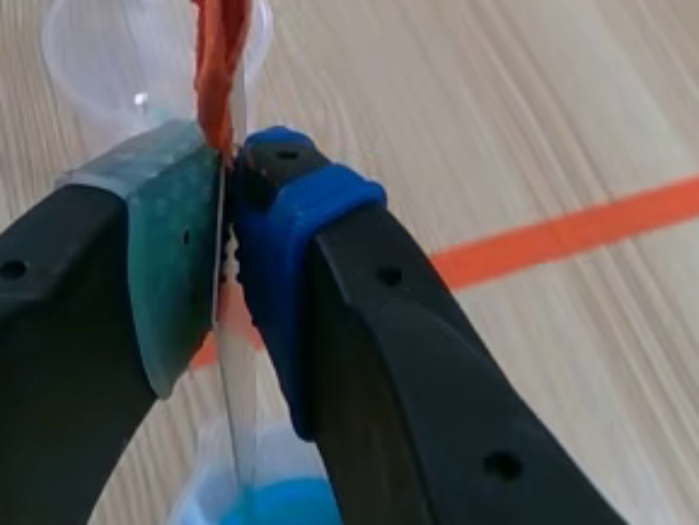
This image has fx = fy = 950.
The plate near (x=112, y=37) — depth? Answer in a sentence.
In this image, the depth of the plate near (x=112, y=37) is roughly 49.0 cm.

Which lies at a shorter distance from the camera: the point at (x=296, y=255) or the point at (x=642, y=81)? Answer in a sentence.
Of the point at (x=296, y=255) and the point at (x=642, y=81), the lower depth value goes to the point at (x=296, y=255).

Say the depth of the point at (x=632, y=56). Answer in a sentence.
The distance between the lens and the point at (x=632, y=56) is 50.2 cm.

